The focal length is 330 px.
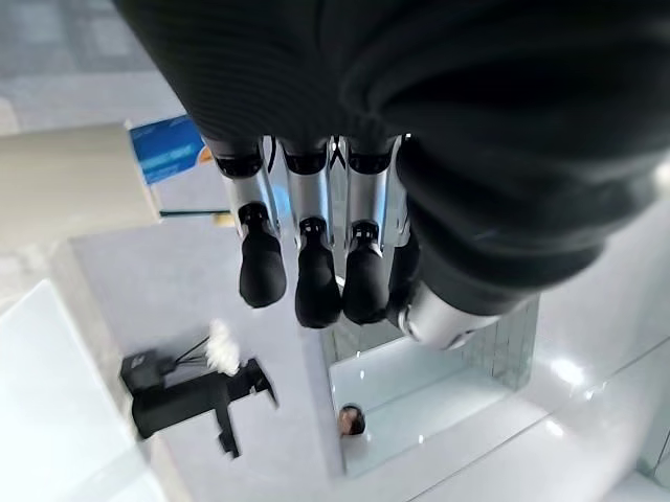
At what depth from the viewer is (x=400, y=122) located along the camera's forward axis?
0.06m

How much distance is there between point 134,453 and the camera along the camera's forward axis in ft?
1.44

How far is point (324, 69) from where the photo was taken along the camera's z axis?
61mm

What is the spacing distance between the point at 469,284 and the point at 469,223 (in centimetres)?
2.2

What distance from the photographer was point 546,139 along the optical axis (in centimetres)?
4.7

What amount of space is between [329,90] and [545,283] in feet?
0.20

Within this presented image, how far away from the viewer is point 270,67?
0.06m

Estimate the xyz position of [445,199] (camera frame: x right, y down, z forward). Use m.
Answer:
(0.020, -0.014, 0.065)

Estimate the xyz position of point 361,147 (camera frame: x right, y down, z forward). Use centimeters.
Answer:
(0.7, -4.7, 12.5)

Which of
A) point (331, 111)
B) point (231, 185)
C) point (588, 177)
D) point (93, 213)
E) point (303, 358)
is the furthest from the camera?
point (303, 358)

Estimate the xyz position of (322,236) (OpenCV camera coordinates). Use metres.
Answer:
(-0.009, -0.015, 0.150)

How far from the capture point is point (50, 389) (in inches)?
13.89

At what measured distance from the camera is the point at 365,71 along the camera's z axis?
0.06 m

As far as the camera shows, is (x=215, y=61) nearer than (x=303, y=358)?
Yes

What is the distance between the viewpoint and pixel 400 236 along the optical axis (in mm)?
135

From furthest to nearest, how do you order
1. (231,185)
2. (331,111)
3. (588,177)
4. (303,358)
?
(303,358)
(231,185)
(331,111)
(588,177)

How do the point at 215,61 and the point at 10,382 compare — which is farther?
the point at 10,382

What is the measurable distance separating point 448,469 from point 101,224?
1186mm

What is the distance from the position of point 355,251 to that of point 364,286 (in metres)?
0.02

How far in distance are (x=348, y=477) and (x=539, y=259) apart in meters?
1.02

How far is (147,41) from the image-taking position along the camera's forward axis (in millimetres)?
64

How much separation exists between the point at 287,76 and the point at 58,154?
27.6 centimetres

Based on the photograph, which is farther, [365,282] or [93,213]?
[93,213]
